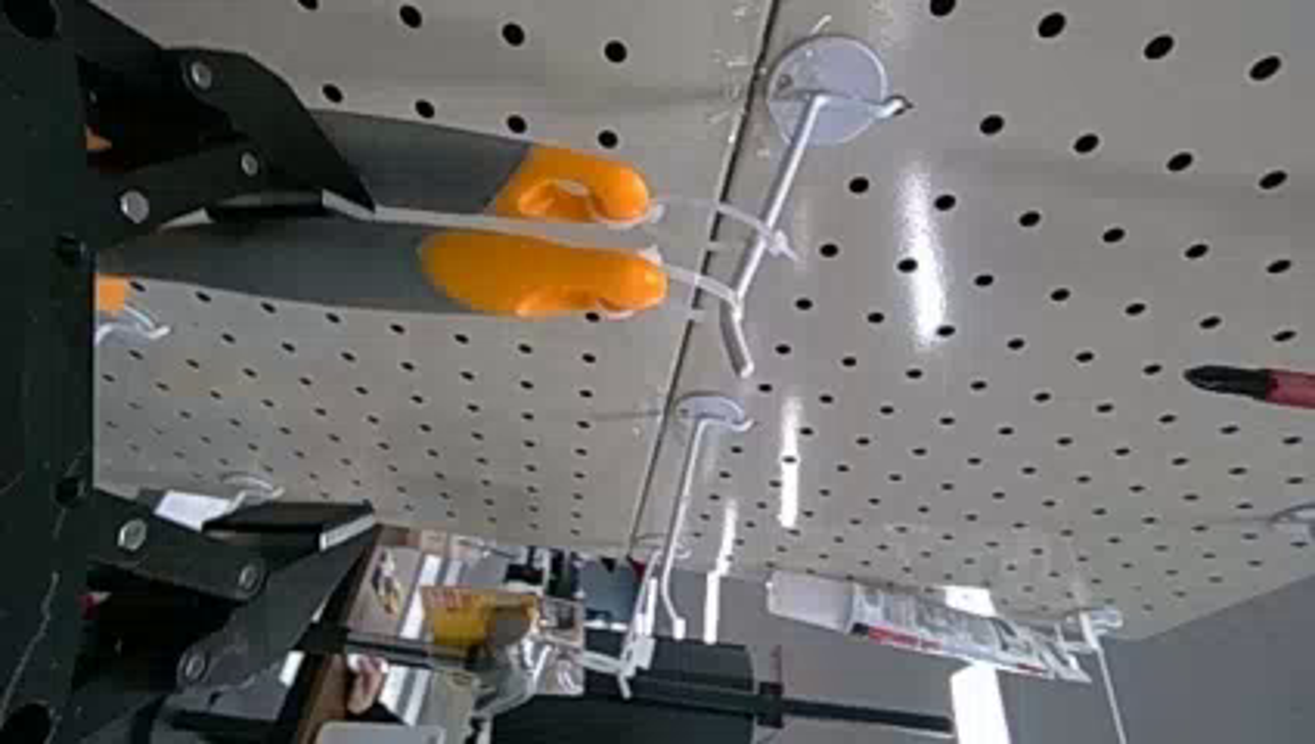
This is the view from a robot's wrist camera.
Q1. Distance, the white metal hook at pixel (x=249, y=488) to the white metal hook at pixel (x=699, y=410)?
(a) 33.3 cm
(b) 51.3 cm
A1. (a)

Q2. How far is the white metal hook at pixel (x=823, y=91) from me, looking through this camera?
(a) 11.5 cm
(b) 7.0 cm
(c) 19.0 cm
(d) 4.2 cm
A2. (c)

